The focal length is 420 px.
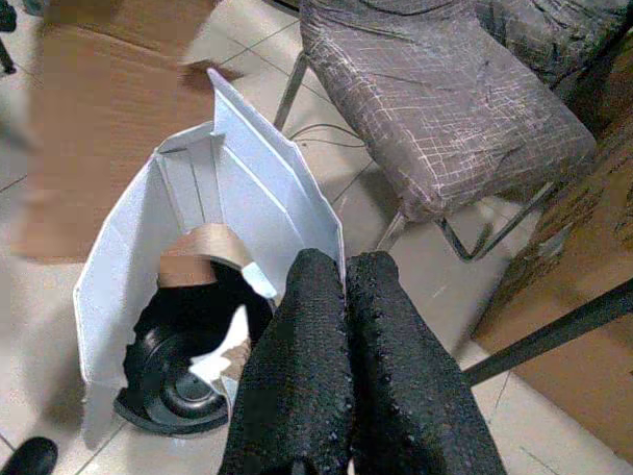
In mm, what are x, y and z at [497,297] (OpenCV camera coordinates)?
(405, 135, 959)

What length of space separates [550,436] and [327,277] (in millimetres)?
984

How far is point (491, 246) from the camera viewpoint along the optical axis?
3.234 ft

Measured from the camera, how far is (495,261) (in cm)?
105.6

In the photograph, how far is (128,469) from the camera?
2.186ft

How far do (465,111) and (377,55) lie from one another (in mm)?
176

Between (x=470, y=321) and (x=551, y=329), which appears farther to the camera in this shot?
(x=470, y=321)

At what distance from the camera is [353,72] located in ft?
2.209

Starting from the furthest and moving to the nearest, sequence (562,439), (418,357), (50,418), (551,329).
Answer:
1. (562,439)
2. (50,418)
3. (551,329)
4. (418,357)

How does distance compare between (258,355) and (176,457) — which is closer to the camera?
(258,355)

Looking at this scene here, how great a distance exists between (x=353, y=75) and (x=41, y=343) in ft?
2.307

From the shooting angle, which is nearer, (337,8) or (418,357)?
(418,357)

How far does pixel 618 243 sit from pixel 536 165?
15.9 centimetres

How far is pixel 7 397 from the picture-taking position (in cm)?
68.0

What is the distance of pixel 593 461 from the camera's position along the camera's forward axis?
852 mm

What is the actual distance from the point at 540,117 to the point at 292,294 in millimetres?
757

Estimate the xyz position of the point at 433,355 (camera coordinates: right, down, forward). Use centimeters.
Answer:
(1.8, 1.8, 6.5)

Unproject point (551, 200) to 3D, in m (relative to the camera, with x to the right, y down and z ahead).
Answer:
(0.638, -0.101, 1.161)

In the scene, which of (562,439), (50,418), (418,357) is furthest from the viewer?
(562,439)

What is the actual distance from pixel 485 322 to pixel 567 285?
247mm

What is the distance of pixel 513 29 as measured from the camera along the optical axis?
900mm

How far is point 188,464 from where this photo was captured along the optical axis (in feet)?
2.256

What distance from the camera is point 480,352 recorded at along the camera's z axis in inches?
35.84
